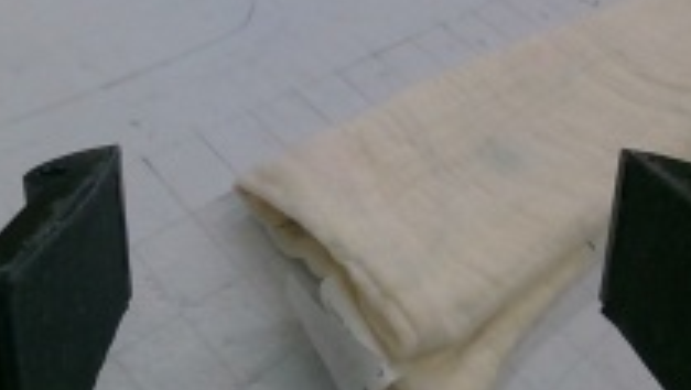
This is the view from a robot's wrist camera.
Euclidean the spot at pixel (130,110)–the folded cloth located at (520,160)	12cm.
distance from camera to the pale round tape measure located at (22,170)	No pale round tape measure in view.
